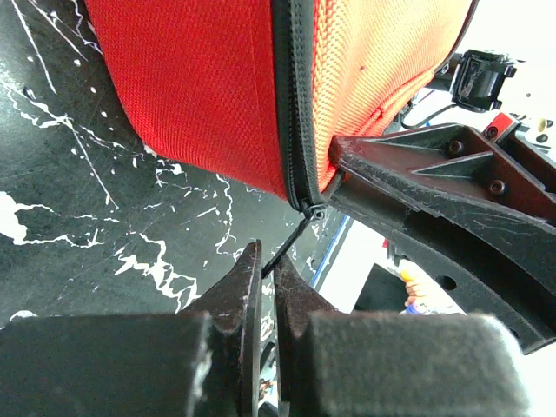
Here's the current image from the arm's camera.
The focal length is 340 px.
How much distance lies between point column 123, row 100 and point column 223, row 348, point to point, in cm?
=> 12.5
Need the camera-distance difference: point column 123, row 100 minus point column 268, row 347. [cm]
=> -30.3
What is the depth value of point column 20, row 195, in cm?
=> 12.5
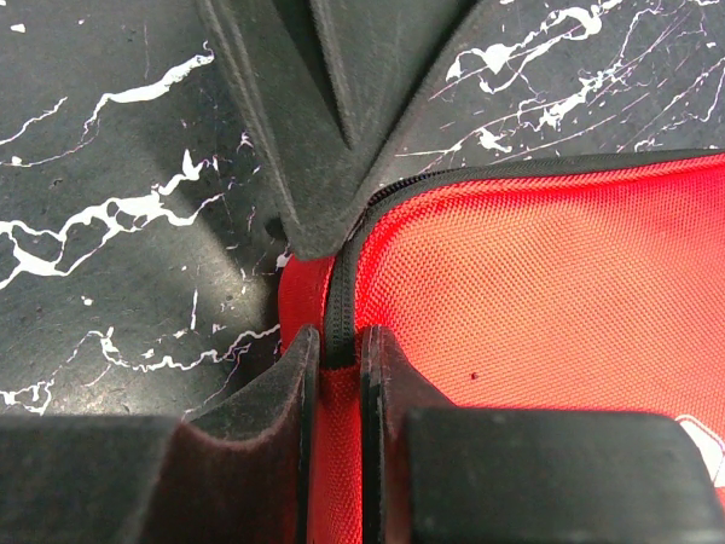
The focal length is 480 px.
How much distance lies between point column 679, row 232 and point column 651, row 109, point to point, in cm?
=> 16.7
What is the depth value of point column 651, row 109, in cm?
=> 30.3
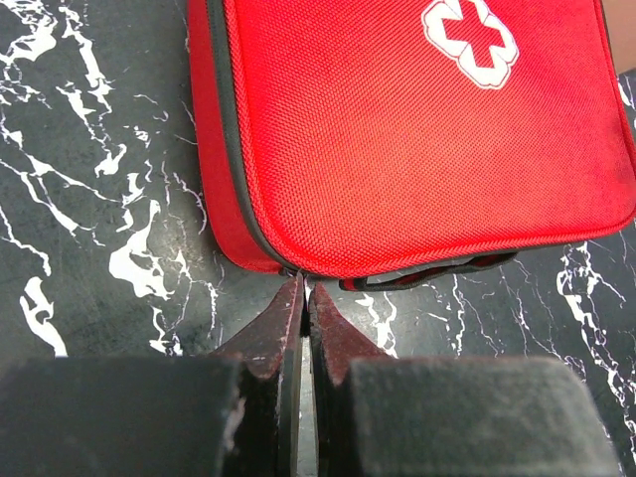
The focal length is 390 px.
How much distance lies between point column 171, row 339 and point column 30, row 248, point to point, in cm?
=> 8.9
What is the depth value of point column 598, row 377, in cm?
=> 34.3
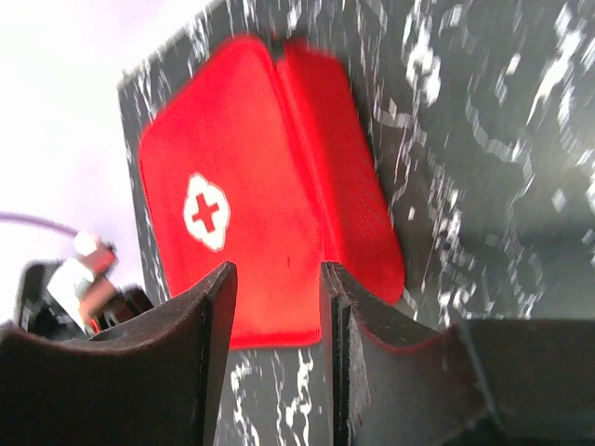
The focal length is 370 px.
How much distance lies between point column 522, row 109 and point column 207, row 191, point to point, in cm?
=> 25.0
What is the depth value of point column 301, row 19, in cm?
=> 35.9
